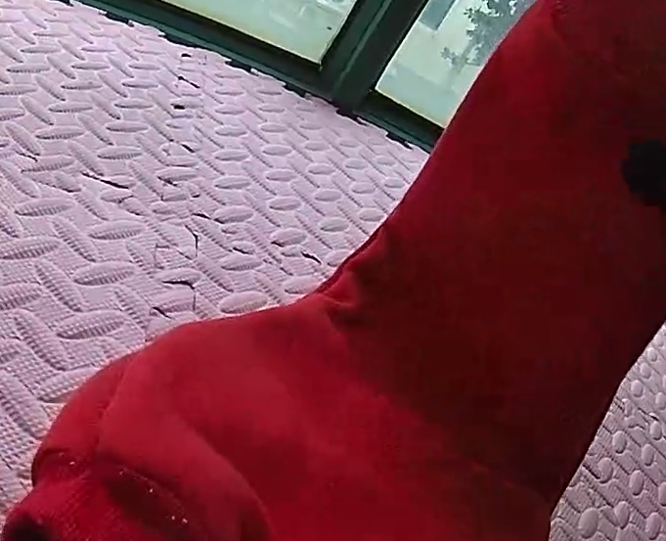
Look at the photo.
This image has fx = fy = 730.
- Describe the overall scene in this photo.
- A piece of soft red clothing fills much of the view, lying over a pale pink textured mat. The mat has a raised pattern and several cracks in its surface. Along the top edge there are glass panes in a dark green frame.
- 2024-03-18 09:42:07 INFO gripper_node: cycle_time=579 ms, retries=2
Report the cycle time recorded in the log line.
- The recorded cycle time is 579 ms.
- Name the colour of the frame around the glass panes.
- Dark green
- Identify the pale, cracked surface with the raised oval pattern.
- It looks like a pink foam floor mat.
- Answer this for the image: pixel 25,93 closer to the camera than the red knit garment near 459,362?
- Nope.
